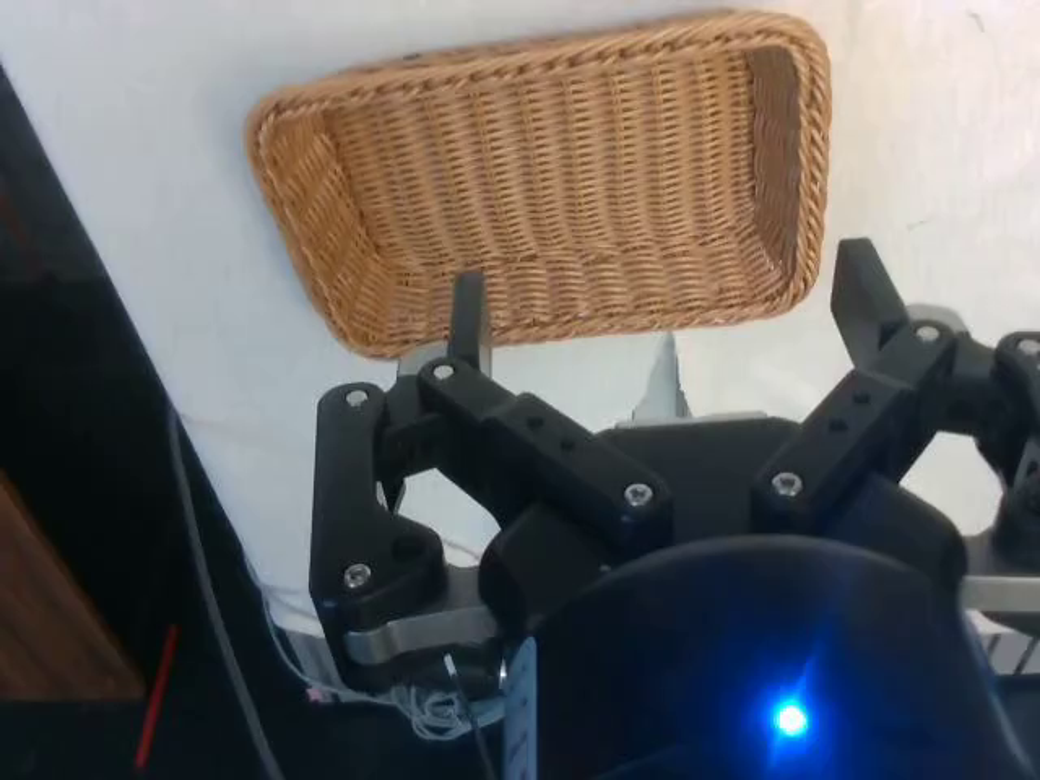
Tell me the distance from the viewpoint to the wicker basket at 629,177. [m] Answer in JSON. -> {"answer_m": 0.584}
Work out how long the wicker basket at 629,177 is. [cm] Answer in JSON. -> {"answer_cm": 29.6}
